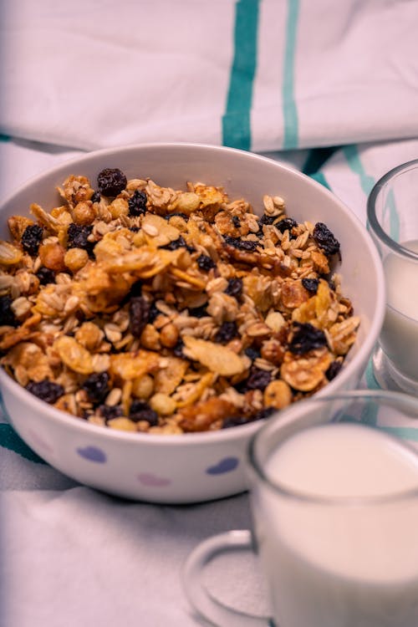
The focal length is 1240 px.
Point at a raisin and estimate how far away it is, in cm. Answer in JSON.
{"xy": [138, 315], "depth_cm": 42.1}
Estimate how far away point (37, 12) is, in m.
0.596
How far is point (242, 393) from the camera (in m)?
0.426
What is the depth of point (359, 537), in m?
0.370
